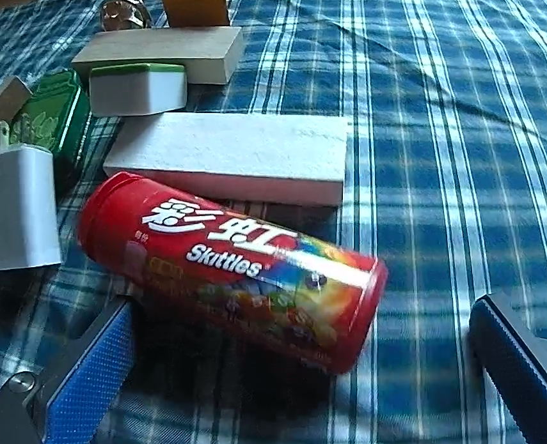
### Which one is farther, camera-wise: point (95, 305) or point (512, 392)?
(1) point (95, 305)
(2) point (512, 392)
(1)

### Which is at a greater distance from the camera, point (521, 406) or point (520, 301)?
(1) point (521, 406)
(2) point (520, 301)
(2)

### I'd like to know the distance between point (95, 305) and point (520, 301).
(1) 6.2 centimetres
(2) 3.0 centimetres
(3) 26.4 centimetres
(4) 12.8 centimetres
(4)

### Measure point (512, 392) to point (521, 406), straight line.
0.5 centimetres

